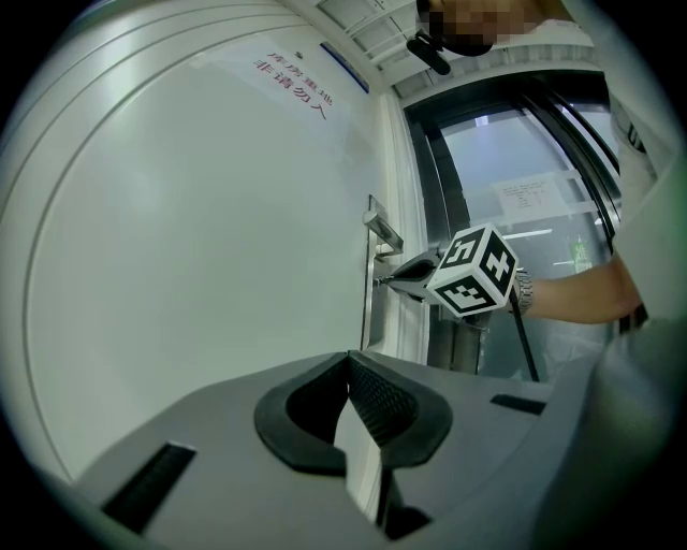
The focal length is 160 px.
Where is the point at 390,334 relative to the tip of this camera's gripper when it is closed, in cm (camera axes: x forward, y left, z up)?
(22.4, -9.6, -7.9)

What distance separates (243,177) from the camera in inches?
5.88

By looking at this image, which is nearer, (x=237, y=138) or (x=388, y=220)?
(x=237, y=138)

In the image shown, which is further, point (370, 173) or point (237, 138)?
point (370, 173)

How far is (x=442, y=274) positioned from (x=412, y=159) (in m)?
0.59

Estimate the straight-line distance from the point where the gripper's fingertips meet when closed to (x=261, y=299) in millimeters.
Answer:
112

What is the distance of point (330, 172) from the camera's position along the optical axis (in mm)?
258

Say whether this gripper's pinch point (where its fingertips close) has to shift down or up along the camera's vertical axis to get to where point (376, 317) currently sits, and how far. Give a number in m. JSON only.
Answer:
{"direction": "down", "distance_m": 0.032}

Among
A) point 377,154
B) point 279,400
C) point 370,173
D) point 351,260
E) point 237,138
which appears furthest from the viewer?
point 377,154

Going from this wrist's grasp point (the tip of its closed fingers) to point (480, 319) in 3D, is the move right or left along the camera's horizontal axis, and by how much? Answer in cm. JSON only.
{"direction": "right", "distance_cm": 21.3}

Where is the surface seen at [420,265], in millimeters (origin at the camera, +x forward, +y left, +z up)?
(271, -138, 15)

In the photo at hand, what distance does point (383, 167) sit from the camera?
1.412 feet

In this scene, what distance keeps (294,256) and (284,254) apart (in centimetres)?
1.4

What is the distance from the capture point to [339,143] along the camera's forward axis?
0.29 metres

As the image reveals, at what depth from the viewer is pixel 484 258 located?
0.402ft

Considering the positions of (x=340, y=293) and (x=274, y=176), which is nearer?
(x=274, y=176)

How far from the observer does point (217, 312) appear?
0.415 ft

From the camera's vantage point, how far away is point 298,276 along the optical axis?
0.661 ft

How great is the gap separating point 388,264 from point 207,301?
0.33 metres

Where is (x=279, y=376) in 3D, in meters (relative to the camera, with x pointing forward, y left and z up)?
(0.076, 0.034, -0.055)

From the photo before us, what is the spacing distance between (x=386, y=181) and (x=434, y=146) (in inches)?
29.85

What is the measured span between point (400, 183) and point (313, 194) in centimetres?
33.2

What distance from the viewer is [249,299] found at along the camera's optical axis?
152 millimetres

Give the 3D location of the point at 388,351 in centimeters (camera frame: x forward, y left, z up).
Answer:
(32.6, -9.9, -17.0)

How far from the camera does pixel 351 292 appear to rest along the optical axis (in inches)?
10.85

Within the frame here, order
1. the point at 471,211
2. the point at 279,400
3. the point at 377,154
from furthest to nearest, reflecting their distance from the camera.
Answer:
the point at 471,211 → the point at 377,154 → the point at 279,400

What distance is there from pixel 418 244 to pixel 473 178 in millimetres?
626
